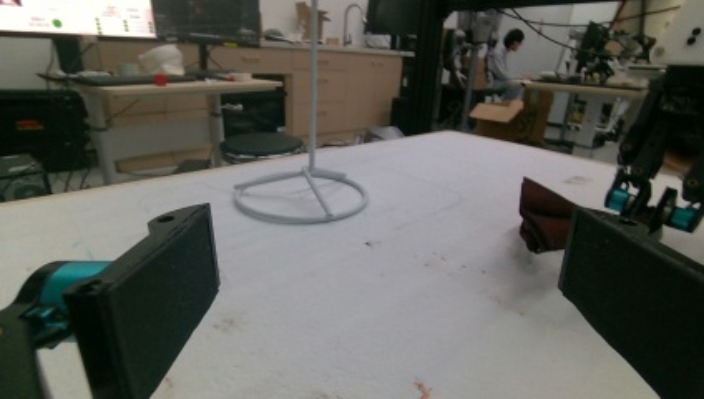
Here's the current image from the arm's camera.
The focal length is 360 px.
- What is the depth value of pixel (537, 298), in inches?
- Depth: 9 inches.
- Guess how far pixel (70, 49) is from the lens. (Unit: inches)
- About 55 inches.
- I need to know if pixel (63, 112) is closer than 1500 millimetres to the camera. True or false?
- False.
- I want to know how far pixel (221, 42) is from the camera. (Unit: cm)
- It's about 182 centimetres away.
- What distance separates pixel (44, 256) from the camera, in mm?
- 250 millimetres, roughly.
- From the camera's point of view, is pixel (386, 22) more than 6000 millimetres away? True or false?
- False.
